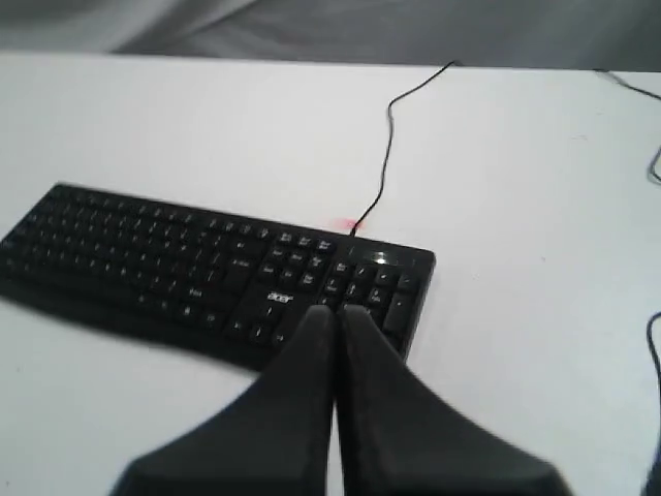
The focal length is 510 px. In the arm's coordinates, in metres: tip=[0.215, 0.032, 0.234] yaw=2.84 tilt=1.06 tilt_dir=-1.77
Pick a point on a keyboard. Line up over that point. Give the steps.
Keyboard: at (217, 284)
Going straight down, the gripper lands: below the picture
Offset right in the picture: about -0.141 m
Offset up in the picture: about 0.193 m
Picture right, in the arm's axes = (cos(yaw), sin(yaw)) = (cos(2.84), sin(2.84)) = (-0.955, 0.297)
Picture up, in the arm's axes = (-sin(yaw), cos(yaw)) = (-0.297, -0.955)
Move = offset right * picture right + offset up * picture up = -0.141 * (-0.955, 0.297) + 0.193 * (-0.297, -0.955) = (0.077, -0.226) m
Goal = tip + move = (0.215, 0.032) + (0.077, -0.226) = (0.292, -0.194) m
Length of the move = sqrt(0.077^2 + (-0.226)^2) = 0.239 m
Lined up before the move (within 0.02 m)? 0.239 >= 0.02, so no
